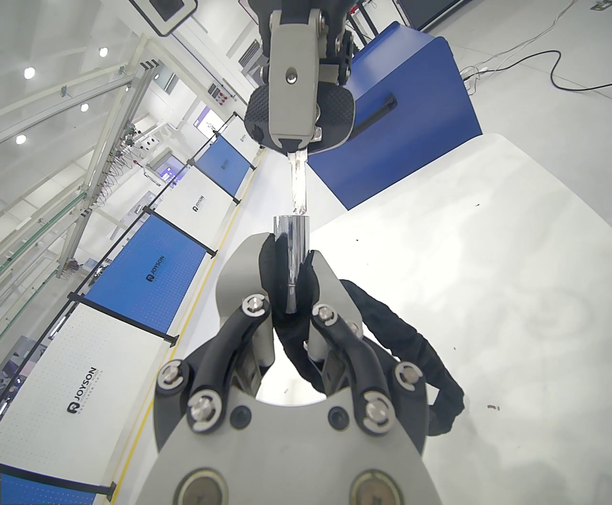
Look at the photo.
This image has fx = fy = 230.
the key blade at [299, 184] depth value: 0.12 m
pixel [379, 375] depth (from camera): 0.07 m
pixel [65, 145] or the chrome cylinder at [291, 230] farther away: pixel [65, 145]
